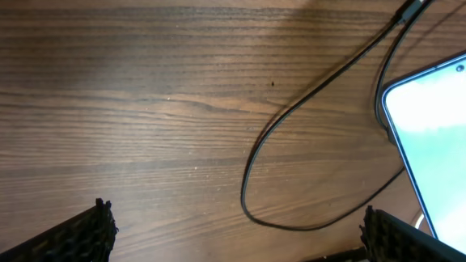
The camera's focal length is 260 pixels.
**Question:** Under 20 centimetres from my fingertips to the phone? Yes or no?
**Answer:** Yes.

